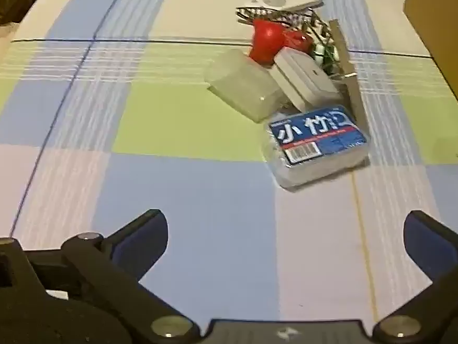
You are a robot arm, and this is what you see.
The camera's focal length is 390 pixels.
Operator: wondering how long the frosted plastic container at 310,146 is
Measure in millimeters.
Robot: Roughly 85 mm
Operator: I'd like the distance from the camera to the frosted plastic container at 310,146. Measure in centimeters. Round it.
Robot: Roughly 32 cm
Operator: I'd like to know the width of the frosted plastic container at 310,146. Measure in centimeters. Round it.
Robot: Roughly 6 cm
